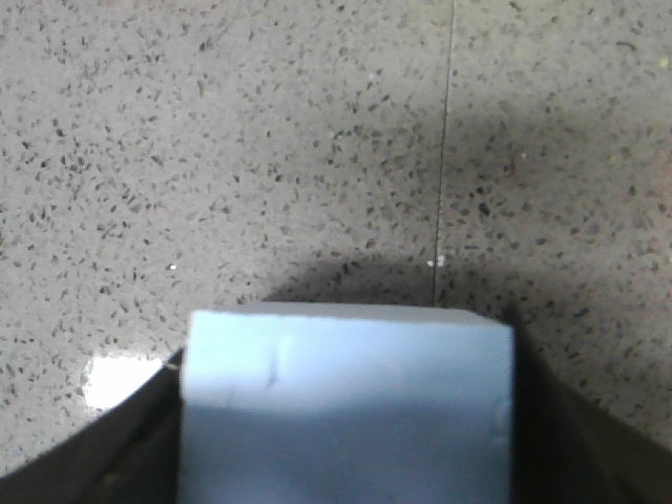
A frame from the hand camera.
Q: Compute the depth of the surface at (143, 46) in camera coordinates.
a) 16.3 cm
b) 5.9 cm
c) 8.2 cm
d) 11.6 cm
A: a
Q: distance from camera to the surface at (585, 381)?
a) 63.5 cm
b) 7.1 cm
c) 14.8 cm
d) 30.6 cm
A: c
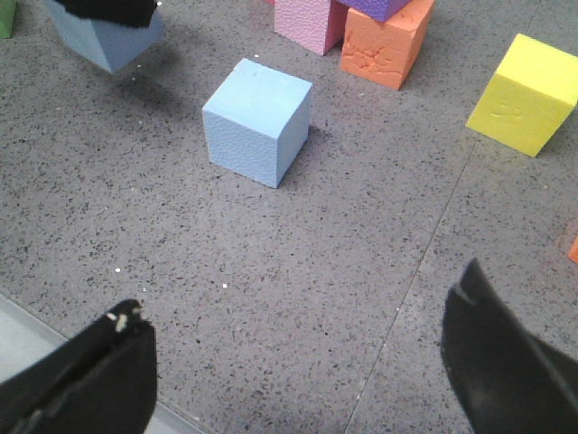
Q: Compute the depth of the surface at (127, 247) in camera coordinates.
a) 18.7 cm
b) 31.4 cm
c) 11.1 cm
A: b
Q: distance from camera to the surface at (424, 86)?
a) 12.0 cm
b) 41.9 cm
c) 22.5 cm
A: b
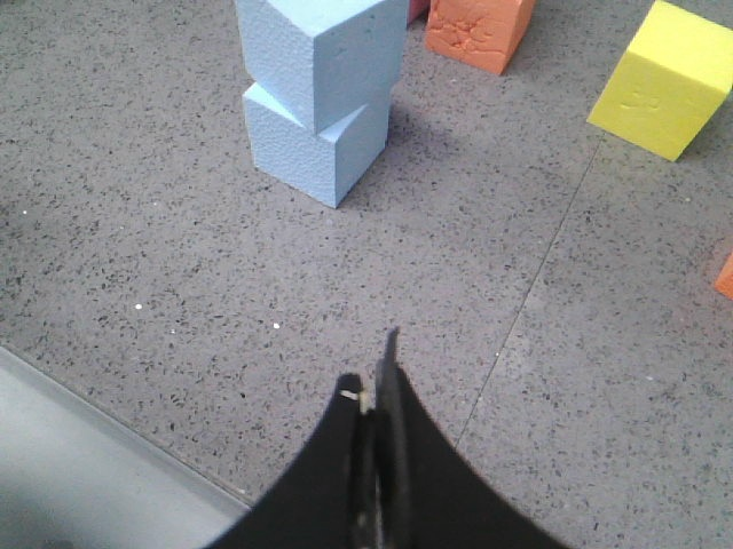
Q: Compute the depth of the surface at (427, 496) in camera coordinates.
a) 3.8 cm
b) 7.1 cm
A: b
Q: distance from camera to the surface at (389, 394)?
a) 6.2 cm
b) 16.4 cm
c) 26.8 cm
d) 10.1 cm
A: d
